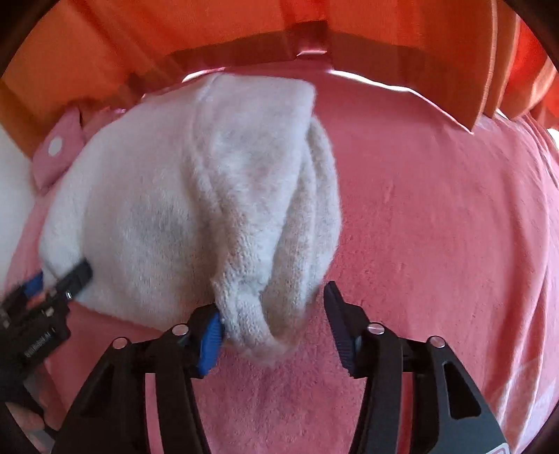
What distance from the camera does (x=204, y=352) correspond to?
0.068m

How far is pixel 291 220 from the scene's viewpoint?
124 mm

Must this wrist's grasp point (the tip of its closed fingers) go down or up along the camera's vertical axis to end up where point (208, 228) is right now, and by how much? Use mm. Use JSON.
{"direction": "up", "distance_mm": 39}

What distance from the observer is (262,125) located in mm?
144

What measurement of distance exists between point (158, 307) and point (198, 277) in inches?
1.44

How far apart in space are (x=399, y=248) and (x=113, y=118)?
57.7 centimetres

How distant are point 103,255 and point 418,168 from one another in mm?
324

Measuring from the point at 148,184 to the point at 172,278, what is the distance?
6.6cm

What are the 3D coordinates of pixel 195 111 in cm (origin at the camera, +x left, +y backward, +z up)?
(7.3, -15.3, 10.4)

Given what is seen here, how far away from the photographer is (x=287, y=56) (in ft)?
1.002

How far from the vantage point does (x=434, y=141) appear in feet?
0.737

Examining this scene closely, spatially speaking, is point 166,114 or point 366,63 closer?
point 166,114

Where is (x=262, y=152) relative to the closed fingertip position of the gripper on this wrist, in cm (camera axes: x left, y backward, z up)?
(1.3, -0.2, 8.9)

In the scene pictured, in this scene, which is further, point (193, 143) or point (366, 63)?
point (366, 63)

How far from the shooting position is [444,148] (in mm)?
219

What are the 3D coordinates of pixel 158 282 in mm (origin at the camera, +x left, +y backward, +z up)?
(77, -117, -31)

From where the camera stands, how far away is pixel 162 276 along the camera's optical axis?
0.118 meters

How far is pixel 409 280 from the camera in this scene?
0.538ft

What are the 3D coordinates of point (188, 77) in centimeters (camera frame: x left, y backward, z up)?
(19.3, -33.1, 32.6)

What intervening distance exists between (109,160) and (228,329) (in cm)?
18.2

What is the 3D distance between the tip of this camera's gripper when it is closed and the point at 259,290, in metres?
0.024

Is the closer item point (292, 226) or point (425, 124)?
point (292, 226)

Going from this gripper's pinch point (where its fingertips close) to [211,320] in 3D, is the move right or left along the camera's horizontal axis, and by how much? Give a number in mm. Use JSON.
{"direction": "left", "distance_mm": 31}

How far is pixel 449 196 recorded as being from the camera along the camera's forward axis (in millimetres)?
190

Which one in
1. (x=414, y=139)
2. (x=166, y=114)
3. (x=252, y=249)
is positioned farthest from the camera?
(x=414, y=139)

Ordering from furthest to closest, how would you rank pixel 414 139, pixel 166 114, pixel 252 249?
pixel 414 139
pixel 166 114
pixel 252 249

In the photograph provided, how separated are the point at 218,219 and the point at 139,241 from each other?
64 mm
